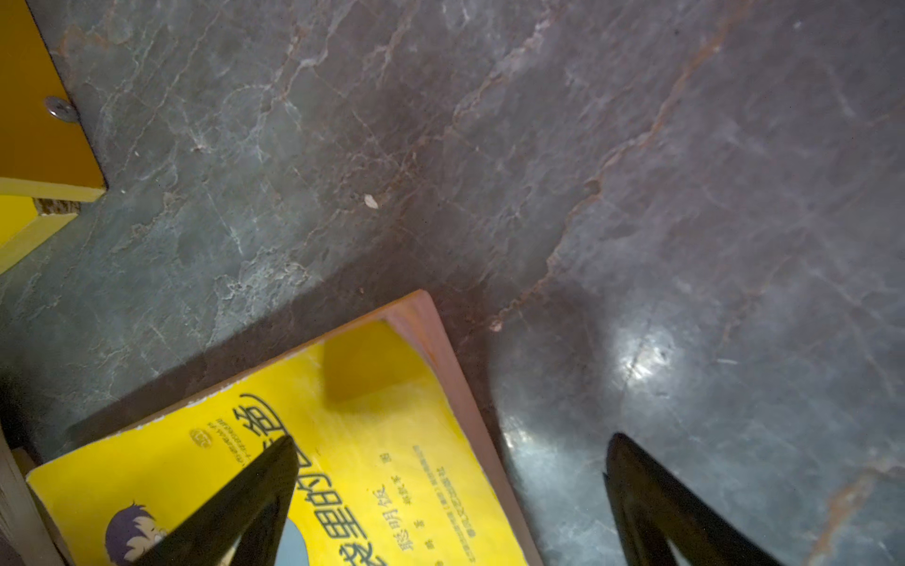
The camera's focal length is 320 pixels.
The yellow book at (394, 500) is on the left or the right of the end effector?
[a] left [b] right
a
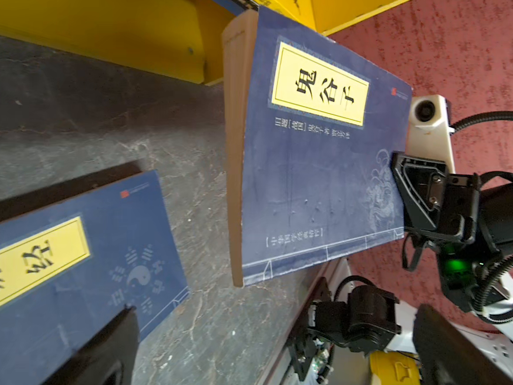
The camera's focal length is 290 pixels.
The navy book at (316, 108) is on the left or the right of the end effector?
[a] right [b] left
a
